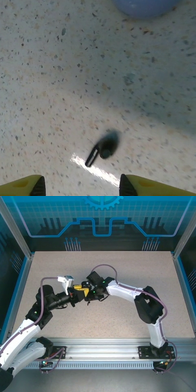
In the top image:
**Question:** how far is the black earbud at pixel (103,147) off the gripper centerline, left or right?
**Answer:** 16 millimeters right

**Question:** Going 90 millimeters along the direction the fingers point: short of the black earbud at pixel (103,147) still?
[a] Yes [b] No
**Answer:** [b] No

